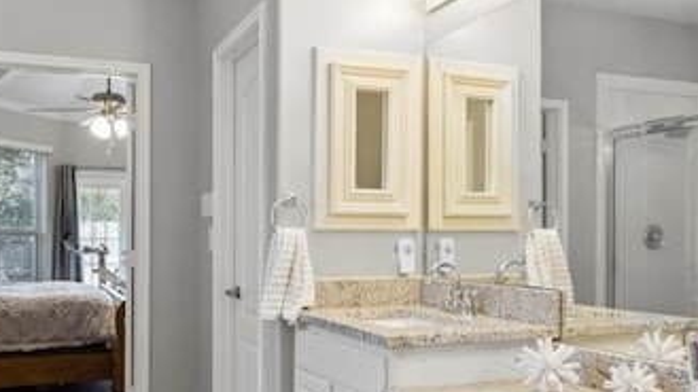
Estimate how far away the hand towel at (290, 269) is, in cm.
248.0
